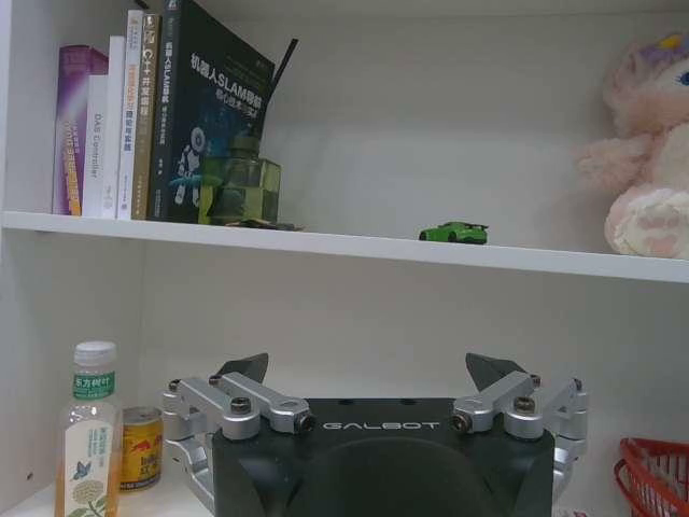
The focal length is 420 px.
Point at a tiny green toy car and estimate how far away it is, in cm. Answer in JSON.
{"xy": [452, 231], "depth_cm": 42.1}
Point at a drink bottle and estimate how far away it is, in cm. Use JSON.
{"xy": [89, 432], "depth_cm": 45.1}
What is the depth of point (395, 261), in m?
0.612
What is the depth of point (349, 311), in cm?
62.1
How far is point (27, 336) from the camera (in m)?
0.493
